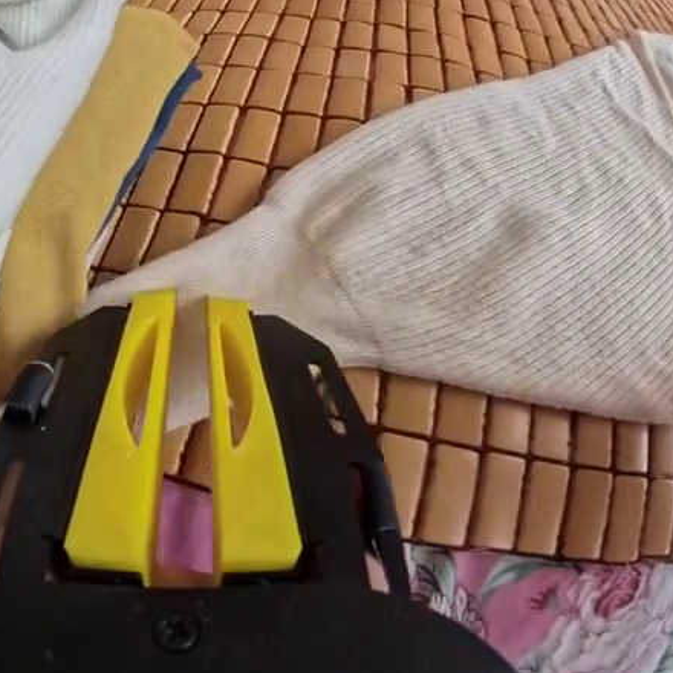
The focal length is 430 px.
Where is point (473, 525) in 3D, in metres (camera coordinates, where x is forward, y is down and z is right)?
(0.192, 0.086, 0.067)

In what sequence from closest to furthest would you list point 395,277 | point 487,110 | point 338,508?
1. point 338,508
2. point 395,277
3. point 487,110

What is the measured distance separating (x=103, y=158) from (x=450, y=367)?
177 mm

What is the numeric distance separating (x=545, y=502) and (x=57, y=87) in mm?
258

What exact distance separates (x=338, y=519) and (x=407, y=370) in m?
0.135

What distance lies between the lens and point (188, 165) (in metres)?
0.234

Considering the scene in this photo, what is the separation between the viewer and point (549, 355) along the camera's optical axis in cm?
21.3

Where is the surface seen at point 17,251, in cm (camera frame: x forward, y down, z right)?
(12.0, -2.9, -11.0)

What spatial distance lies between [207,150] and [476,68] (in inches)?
8.91

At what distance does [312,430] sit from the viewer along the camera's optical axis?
8.7 centimetres

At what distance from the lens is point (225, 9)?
299 millimetres

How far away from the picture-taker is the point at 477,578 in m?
0.190

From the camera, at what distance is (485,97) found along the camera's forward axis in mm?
269

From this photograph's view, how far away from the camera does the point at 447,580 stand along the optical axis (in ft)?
0.617

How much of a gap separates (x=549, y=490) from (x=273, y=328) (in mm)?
174

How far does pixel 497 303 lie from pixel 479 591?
0.447ft

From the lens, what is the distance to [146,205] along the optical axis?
223mm

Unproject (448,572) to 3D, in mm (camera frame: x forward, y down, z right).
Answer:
(189, 108, 58)

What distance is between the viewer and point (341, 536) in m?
0.071

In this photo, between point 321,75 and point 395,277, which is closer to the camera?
point 395,277

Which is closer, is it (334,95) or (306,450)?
(306,450)

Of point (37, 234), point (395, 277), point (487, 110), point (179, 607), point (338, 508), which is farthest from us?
point (487, 110)

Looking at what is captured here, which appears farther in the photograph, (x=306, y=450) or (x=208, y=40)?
(x=208, y=40)
